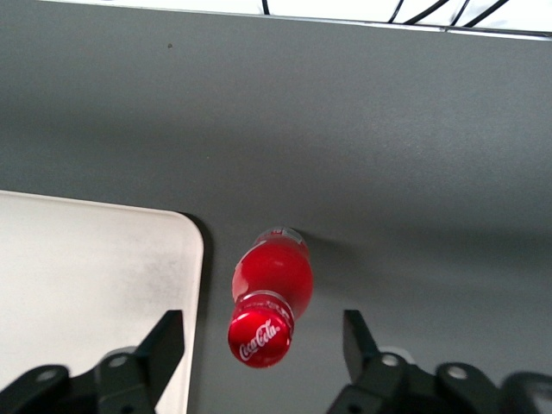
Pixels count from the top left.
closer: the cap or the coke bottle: The cap.
